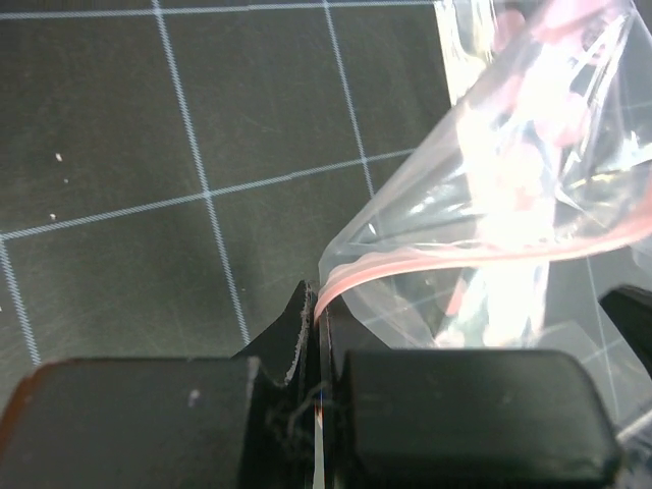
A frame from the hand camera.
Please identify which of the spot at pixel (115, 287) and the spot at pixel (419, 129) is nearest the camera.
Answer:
The spot at pixel (115, 287).
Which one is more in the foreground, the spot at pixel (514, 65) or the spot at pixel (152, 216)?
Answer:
The spot at pixel (152, 216).
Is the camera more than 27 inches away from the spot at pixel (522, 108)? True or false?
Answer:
False.
